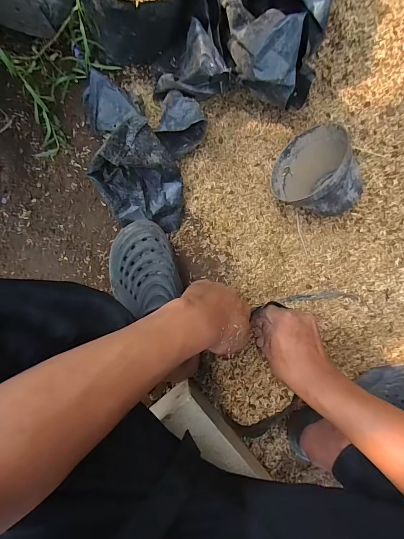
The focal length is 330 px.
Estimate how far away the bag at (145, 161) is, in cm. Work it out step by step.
Opposite edges: (92, 69), (175, 230)
Physical size ~ 29.5 cm
Size in pixels = sqrt((175 - 92)**2 + (230 - 69)**2) = 181 px
Depth = focal length * physical size / size in pixels = 330 * 29.5 / 181 = 53.8 cm
